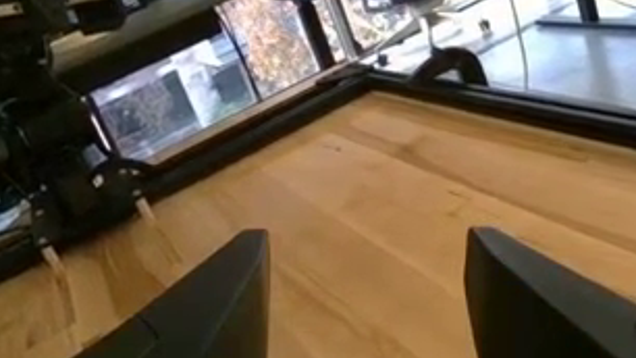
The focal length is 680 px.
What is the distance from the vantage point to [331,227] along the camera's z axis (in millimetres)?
551

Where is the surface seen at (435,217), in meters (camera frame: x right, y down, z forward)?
(0.088, 0.028, 0.507)

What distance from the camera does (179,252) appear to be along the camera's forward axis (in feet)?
2.00

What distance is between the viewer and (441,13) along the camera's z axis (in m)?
3.66

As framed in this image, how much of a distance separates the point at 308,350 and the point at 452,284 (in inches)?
3.85

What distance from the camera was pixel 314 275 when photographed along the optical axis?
19.42 inches

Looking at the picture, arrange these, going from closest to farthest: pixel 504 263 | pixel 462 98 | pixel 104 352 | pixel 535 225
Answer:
1. pixel 104 352
2. pixel 504 263
3. pixel 535 225
4. pixel 462 98

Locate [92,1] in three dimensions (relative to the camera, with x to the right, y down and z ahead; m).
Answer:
(-0.195, -0.154, 0.571)

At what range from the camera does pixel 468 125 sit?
636 millimetres

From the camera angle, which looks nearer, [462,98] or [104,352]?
[104,352]

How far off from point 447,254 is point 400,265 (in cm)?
3.3

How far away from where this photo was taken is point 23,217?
783 millimetres

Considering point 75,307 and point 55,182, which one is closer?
point 75,307

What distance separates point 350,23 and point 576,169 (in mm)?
2809

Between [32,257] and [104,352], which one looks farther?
[32,257]

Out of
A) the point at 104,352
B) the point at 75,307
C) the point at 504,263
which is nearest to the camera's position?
the point at 104,352

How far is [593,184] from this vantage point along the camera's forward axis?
1.546 ft

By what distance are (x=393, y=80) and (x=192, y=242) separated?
1.065 ft

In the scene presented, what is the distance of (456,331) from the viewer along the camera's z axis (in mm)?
384

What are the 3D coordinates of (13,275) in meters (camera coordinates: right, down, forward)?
(-0.320, 0.101, 0.707)

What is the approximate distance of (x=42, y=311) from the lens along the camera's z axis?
60.3 cm

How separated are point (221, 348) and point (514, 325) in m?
0.04

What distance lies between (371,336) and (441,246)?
0.09 meters
